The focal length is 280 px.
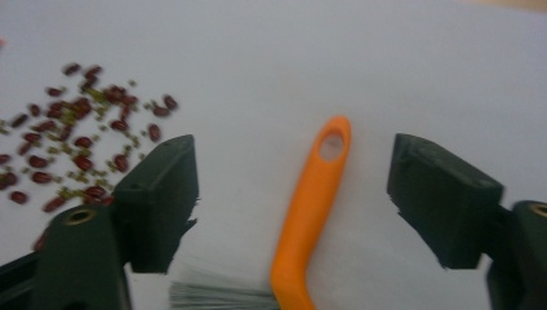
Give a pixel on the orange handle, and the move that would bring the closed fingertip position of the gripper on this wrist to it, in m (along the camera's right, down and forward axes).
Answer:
(312, 207), offset (0.015, 0.024, 0.053)

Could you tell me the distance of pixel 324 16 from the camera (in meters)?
0.258

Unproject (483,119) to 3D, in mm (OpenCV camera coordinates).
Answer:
(148, -25, 196)

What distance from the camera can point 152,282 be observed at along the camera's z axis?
0.171 metres

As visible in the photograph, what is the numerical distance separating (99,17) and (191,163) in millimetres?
288

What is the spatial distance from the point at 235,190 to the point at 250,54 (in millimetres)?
124

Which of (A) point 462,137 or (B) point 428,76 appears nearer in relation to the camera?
(A) point 462,137

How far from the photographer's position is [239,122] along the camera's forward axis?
21.5cm

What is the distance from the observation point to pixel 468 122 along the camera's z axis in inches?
7.73

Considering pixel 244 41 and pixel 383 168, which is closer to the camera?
pixel 383 168

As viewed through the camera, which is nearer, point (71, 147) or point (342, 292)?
point (342, 292)

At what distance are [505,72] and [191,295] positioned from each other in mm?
271

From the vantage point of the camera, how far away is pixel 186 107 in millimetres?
226

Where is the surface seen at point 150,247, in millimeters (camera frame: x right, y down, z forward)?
(-31, 24, 71)

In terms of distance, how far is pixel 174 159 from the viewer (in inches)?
3.24

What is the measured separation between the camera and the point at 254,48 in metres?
0.248

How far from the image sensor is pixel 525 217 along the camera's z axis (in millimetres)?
63
